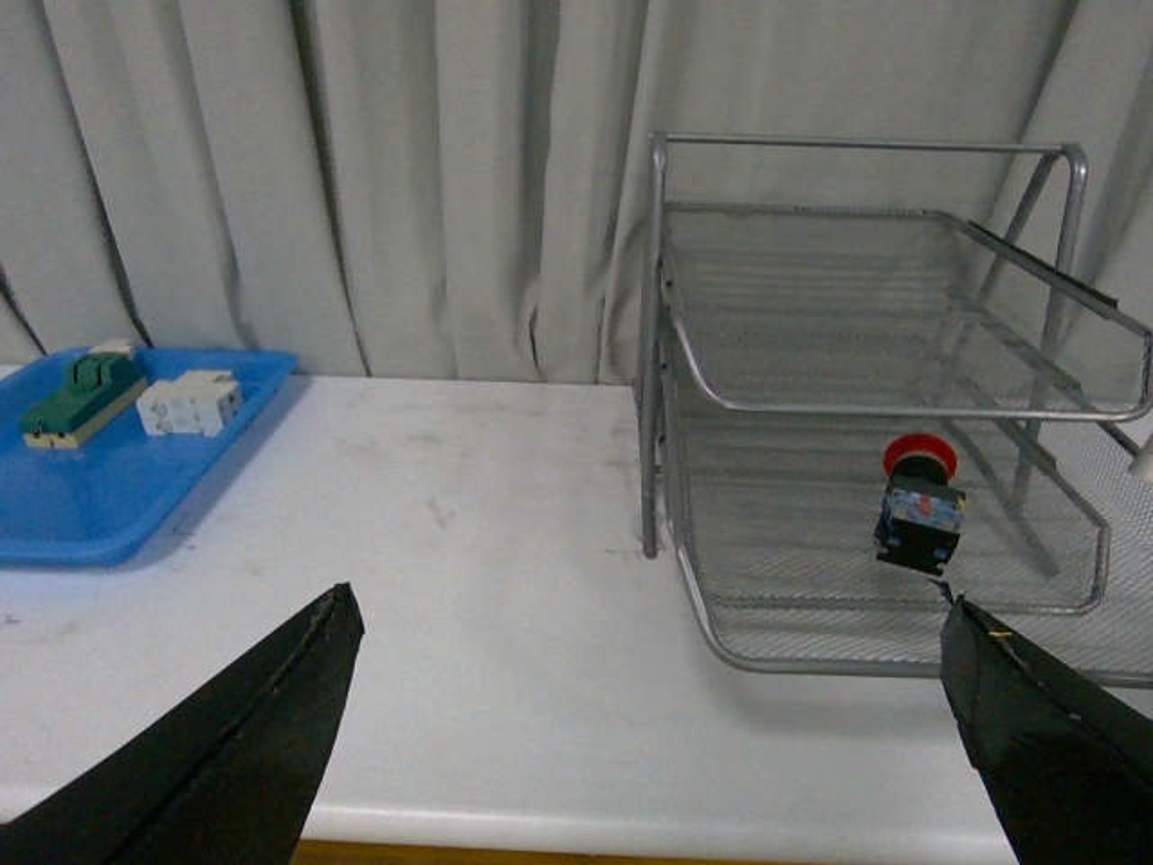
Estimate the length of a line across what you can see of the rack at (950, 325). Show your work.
Physical span ≈ 29.5 cm
Edge pixels: (638, 402), (1140, 415)
Apparent span = √((1140 - 638)² + (415 - 402)²) = 502 px
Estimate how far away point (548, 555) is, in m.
0.512
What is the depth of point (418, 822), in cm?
34.7
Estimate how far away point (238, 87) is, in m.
0.585
